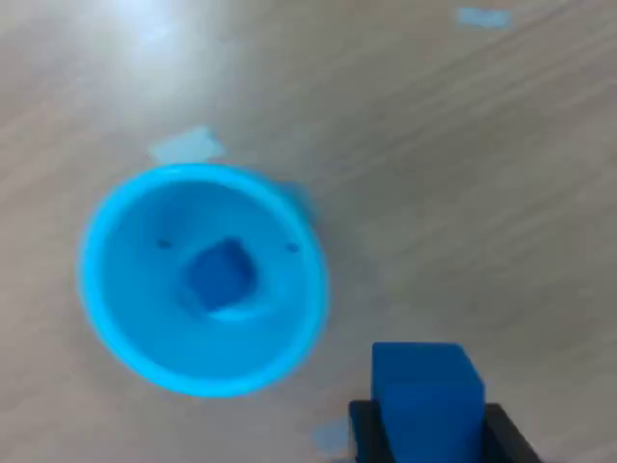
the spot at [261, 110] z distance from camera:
29.6 cm
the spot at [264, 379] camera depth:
24.9 cm
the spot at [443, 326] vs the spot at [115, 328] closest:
The spot at [115, 328]
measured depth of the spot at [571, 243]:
30.7 cm
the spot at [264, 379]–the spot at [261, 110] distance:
13.2 cm
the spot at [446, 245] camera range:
30.9 cm
